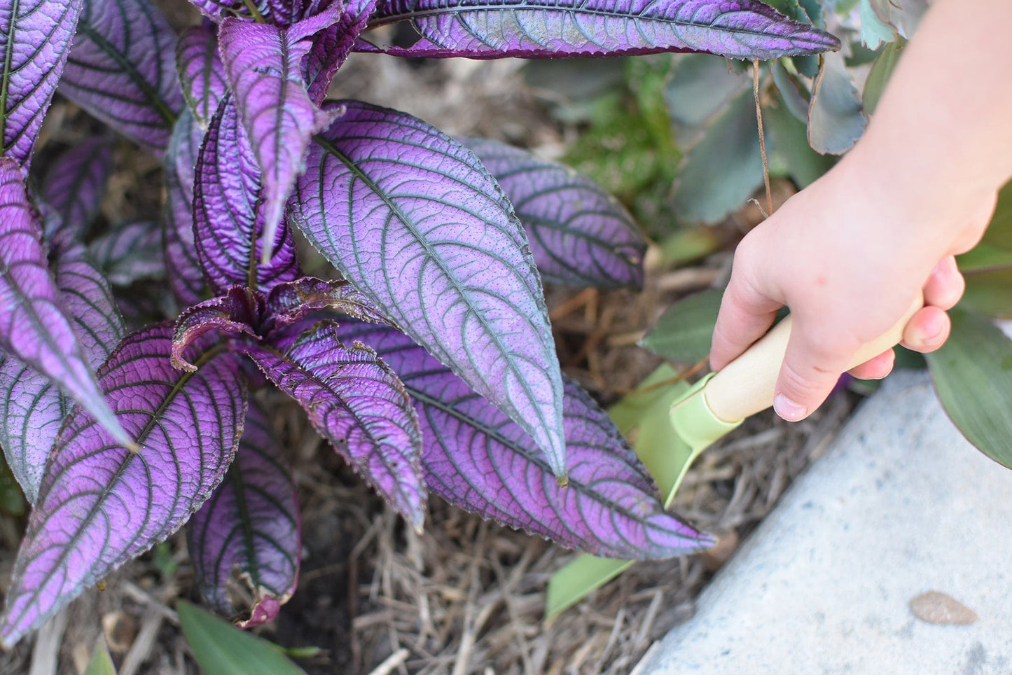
### please estimate depth for the curled purple leaf at [435, 256]
Use mm. Just the number.
272

### please estimate depth for the wooden trowel handle at [765, 368]
Use mm. Just the number.
283

### please estimate depth for the variegated purple leaf at [520, 472]
Use mm. Just the number.
313

### please estimate depth for the small pebble at [941, 609]
Use mm. Just the number.
328

